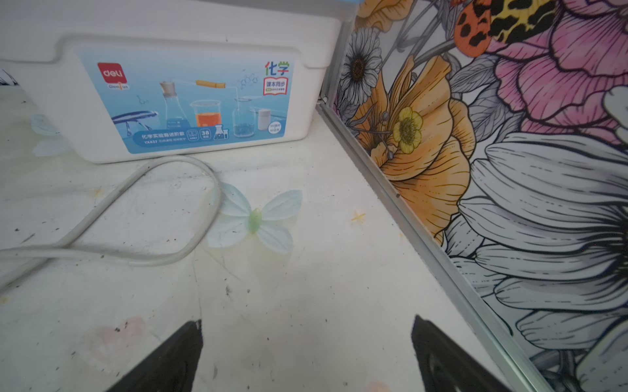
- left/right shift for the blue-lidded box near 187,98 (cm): left by 12
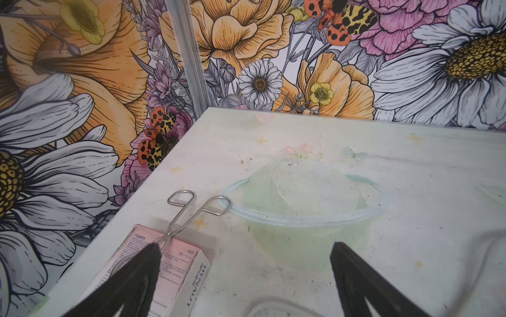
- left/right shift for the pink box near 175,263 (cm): left by 8
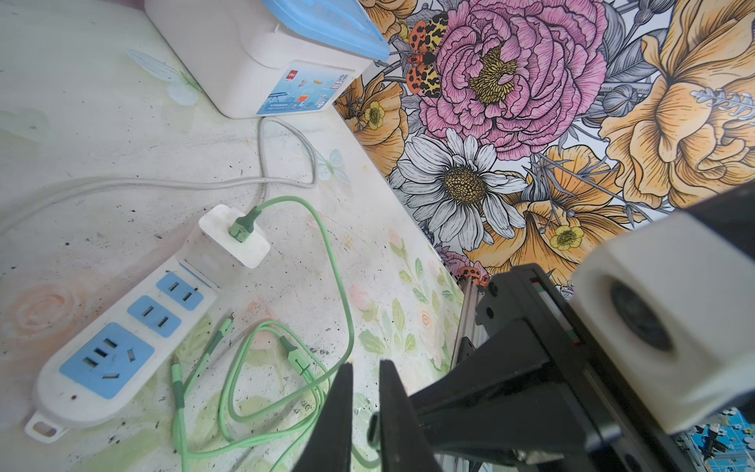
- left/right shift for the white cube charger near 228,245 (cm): left by 12
